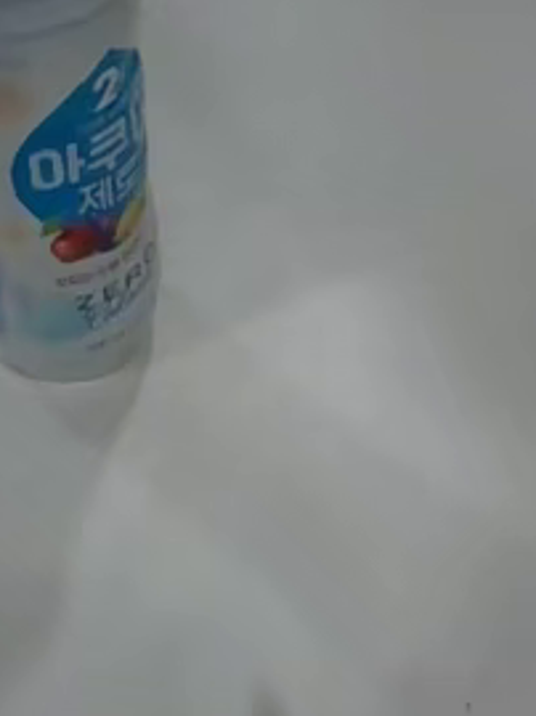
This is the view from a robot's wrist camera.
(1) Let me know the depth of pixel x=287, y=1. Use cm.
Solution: 48.0cm from the camera.
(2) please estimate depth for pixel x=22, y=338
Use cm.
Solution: Maybe 33.1cm.
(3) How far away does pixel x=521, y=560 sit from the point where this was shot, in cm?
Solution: Around 33.0cm.
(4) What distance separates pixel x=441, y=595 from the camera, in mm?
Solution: Close to 320mm.
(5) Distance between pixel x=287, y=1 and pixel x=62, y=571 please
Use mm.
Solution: Roughly 293mm.
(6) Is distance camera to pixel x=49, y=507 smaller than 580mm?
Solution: Yes.
